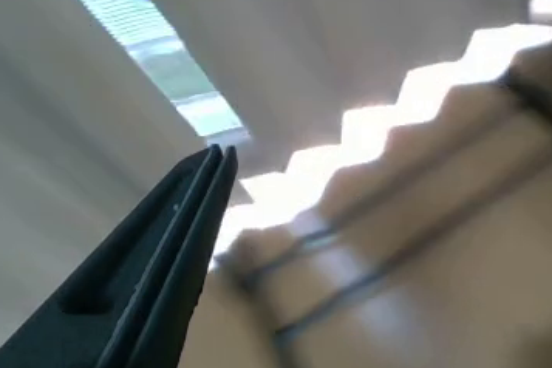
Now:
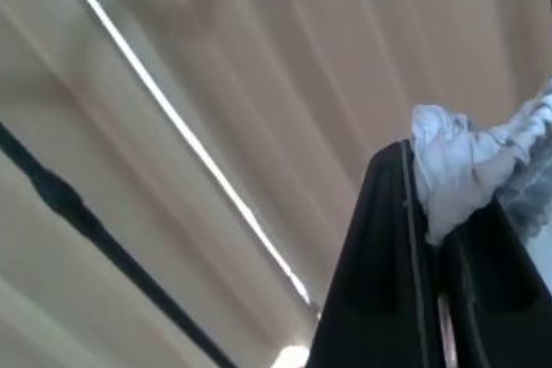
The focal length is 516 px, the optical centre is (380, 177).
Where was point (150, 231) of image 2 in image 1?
[33, 63]
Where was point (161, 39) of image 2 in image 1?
out of view
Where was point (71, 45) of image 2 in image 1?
out of view
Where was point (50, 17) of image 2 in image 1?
out of view
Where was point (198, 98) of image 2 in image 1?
out of view
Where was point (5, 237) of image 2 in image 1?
out of view
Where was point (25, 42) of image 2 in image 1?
out of view
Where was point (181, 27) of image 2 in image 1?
out of view
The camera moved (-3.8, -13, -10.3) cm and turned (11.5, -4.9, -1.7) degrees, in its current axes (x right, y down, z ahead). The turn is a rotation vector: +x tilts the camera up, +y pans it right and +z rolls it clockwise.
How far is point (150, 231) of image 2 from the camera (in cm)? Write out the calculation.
Same point in image 1: (33, 63)
Lens distortion: small
With the camera's turn undone = (33, 63) rotated by (-11.5, 4.9, 1.7) degrees = (103, 163)
Parallax in y = 163 - 231 = -68 px
Pixels from centre = 163 - 177 = -14 px
Depth = (focal length * move down - pixels from centre * move ahead) / parallax = (516 * (-13) - (-14) * (-10.3)) / (-68) = (-6708 - 144.2) / (-68) = -6852.2 / (-68) = 100.8 cm
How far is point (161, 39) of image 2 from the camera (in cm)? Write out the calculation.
Same point in image 1: out of view, so can't triangulate
Depth by eye: about 81.3 cm
